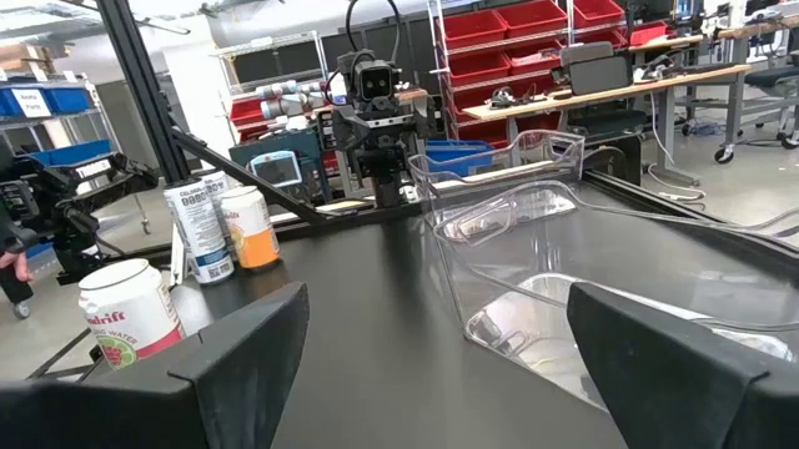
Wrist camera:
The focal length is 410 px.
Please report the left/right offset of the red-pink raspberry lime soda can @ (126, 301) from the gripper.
240 millimetres to the left to line up with the red-pink raspberry lime soda can @ (126, 301).
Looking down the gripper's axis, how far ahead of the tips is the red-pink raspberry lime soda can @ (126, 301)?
195 millimetres ahead.
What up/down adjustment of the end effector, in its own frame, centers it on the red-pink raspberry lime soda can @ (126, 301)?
The up/down offset of the red-pink raspberry lime soda can @ (126, 301) from the tool axis, in the tool frame, is 119 millimetres down.
